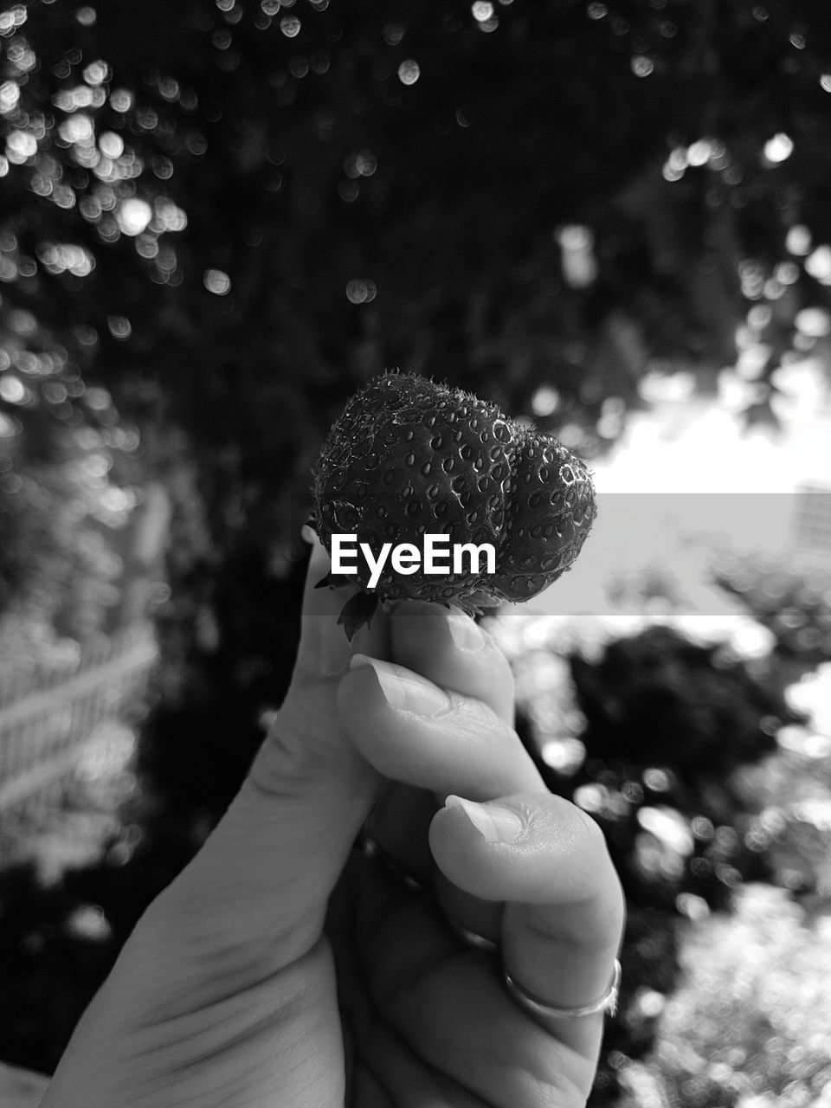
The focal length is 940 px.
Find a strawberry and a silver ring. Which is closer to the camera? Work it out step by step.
Strawberry: pixel (447, 492), depth ≈ 14.4 cm
Silver ring: pixel (566, 1013), depth ≈ 16.6 cm
Depths: 14.4 < 16.6
Closer to the camera: strawberry
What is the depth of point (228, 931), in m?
0.153
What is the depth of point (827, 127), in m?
0.245
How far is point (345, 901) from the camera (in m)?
0.202
